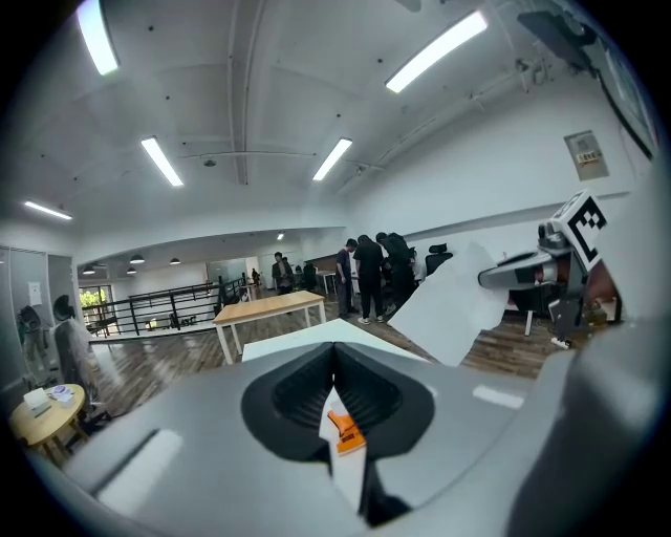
Q: How far apart, point to point, are the surface at (242, 245) and the tissue seen at (451, 316)?
A: 17.1 ft
Q: I'm trying to tell which is farther from the camera, the surface at (337, 304) or the surface at (376, 210).
A: the surface at (337, 304)
Q: So which is further, the tissue seen at (451, 316) or the surface at (333, 216)?
A: the surface at (333, 216)
Q: i need the depth for the surface at (368, 232)
A: 11.7 ft
Q: Say the depth of the surface at (242, 245).
A: 14.6 ft
